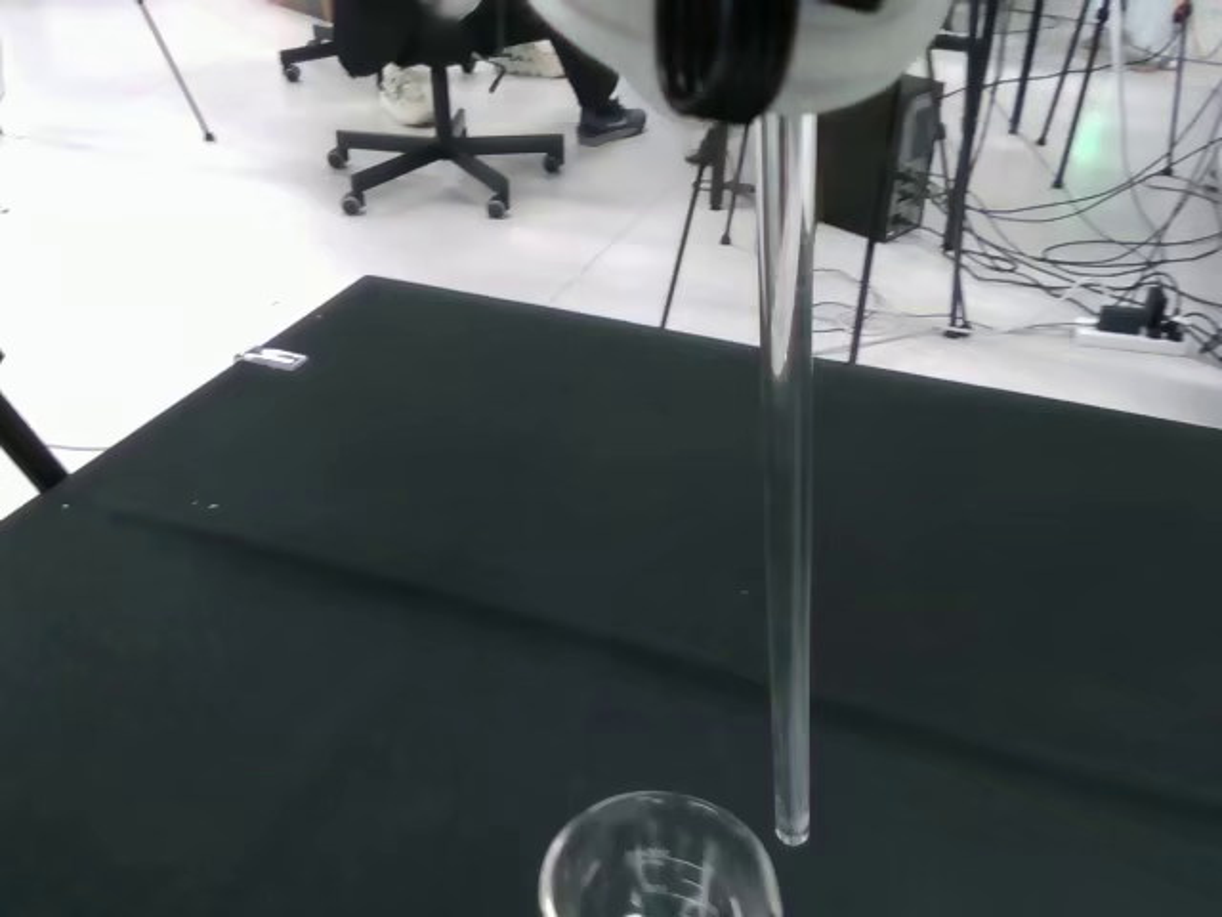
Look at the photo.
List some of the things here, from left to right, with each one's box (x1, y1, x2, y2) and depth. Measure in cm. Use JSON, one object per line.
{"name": "black office chair", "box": [279, 25, 338, 82], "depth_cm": 400.0}
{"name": "black office chair", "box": [328, 17, 565, 220], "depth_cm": 297.8}
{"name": "small clear plastic object", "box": [538, 793, 783, 917], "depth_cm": 37.0}
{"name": "dark shoe", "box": [577, 99, 647, 147], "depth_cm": 354.0}
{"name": "black computer tower", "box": [817, 75, 943, 241], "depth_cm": 278.4}
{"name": "white power strip", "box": [1075, 327, 1190, 357], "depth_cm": 254.0}
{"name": "black power adapter", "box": [1096, 285, 1184, 342], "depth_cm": 256.9}

